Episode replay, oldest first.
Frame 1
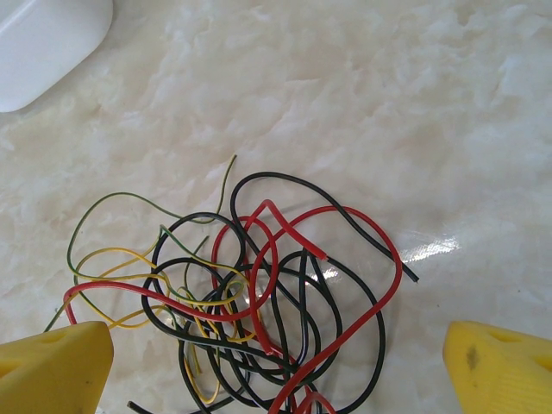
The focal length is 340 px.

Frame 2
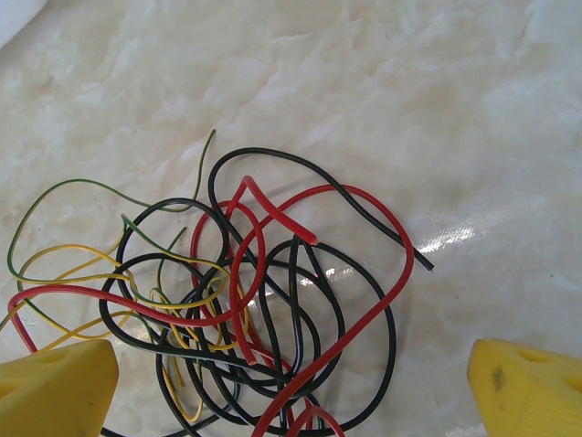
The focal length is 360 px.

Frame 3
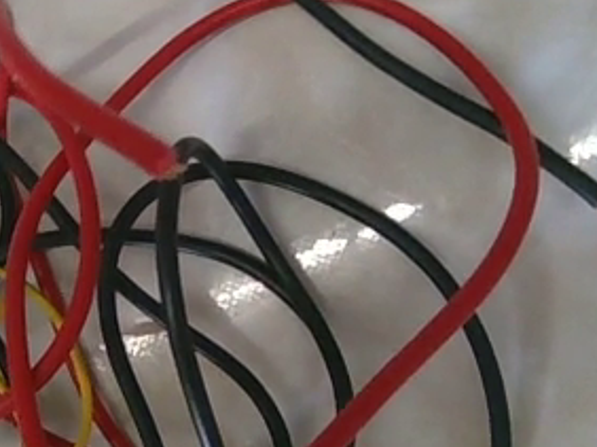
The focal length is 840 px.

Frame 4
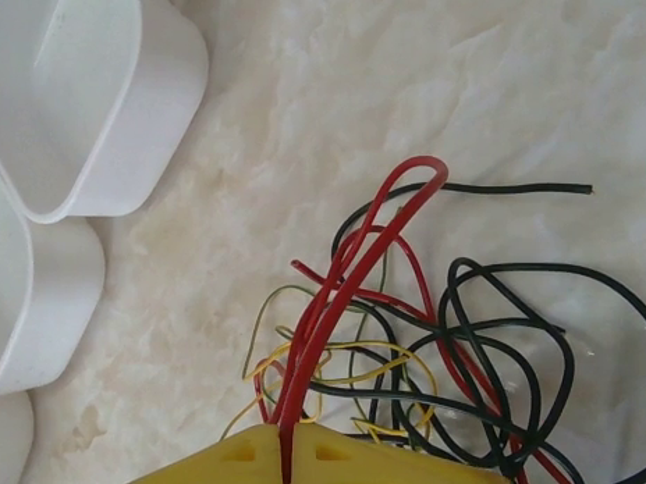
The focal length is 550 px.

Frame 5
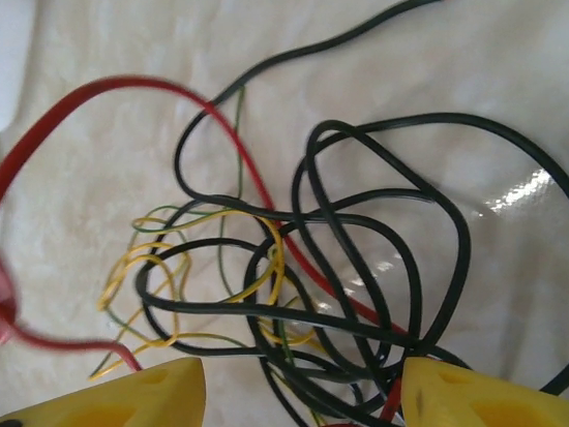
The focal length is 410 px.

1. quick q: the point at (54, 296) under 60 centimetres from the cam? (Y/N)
Y
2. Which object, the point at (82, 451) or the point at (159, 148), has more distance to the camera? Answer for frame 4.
the point at (82, 451)
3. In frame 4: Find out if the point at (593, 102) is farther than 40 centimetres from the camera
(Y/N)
N
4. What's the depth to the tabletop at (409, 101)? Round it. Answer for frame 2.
18 centimetres
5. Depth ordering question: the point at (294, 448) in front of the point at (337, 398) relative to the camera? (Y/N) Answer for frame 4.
Y
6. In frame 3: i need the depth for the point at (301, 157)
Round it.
15 centimetres
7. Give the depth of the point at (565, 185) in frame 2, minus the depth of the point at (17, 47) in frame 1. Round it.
-6 centimetres
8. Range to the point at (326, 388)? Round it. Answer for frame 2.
18 centimetres
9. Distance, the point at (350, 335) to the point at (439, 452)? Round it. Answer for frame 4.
7 centimetres
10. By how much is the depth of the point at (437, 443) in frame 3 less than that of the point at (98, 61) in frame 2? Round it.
8 centimetres
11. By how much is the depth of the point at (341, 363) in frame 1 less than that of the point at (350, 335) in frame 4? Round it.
7 centimetres
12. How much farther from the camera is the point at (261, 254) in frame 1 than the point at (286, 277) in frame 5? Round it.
3 centimetres
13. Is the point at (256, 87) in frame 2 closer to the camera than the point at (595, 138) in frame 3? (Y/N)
N
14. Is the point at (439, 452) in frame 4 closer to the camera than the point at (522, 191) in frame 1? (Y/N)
N
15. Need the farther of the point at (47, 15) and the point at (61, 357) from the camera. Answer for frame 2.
the point at (47, 15)
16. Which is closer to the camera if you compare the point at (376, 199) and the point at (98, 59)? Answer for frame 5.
the point at (376, 199)
